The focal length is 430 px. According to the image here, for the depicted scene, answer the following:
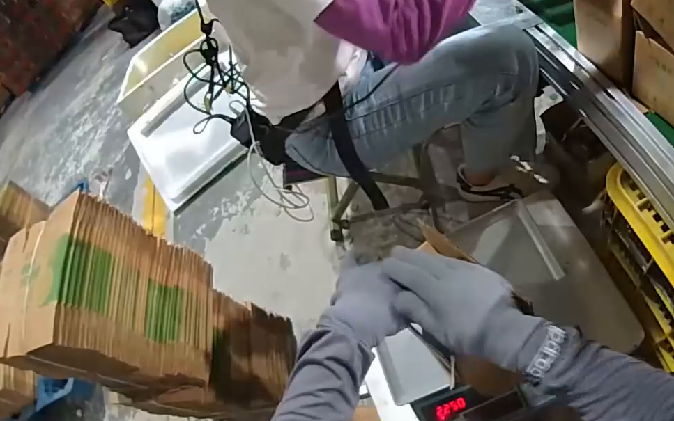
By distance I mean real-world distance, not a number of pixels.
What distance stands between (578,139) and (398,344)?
0.581m

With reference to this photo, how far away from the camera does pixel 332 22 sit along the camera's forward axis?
502 millimetres

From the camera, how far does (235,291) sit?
1.126 m

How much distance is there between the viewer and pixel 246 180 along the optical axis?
1306mm

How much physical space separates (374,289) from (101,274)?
1.238 feet

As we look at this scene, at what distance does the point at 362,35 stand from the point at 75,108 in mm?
2809

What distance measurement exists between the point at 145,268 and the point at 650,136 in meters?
0.747

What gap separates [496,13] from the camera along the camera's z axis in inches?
26.48

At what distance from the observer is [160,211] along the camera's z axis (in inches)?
56.69

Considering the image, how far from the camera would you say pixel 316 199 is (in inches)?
44.52

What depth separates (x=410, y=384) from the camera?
623 millimetres

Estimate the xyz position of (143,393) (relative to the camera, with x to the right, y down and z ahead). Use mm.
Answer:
(-383, 332, 703)

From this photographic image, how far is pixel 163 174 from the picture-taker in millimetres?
1372

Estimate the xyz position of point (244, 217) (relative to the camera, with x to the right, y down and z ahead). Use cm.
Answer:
(-26.9, 1.9, 123.0)

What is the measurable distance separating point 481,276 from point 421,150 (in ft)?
2.280

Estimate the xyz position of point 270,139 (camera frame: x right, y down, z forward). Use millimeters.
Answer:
(-130, -136, 812)

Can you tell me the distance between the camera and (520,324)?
1.178 ft
